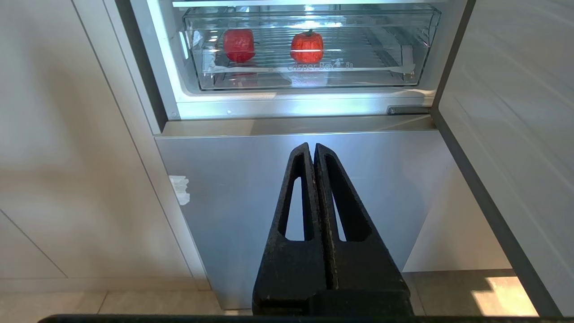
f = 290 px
[INFO] the fridge drawer at pixel x=309, y=49 z distance from camera: 61 cm
[INFO] the spot at x=486, y=42 depth value: 40 cm
[INFO] the spot at x=135, y=67 distance from viewpoint: 57 cm
[INFO] more remote of the spot at x=236, y=53 and the spot at x=93, y=198: the spot at x=93, y=198
[INFO] camera range to the spot at x=415, y=202: 71 cm
[INFO] the spot at x=96, y=107 distance from viewpoint: 62 cm
[INFO] est. distance the spot at x=96, y=107 to the fridge drawer at pixel x=309, y=49: 47 cm
